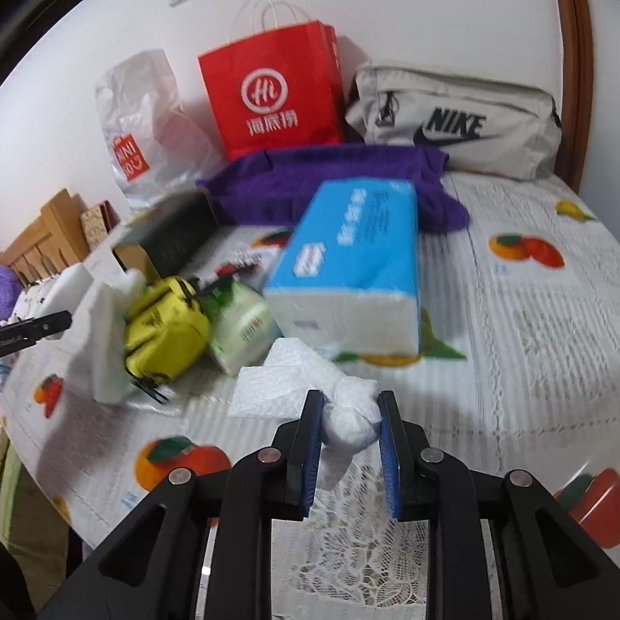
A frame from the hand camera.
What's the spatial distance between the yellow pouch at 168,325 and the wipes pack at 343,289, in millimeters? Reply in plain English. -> The vector from the yellow pouch at 168,325 to the wipes pack at 343,289 has a length of 109 millimeters.
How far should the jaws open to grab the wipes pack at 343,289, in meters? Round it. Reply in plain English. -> The breadth of the wipes pack at 343,289 is about 0.08 meters.
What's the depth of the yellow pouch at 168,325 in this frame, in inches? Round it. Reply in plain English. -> In camera coordinates, the yellow pouch at 168,325 has a depth of 6 inches.
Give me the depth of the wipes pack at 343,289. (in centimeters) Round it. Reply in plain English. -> The wipes pack at 343,289 sits 15 centimeters from the camera.
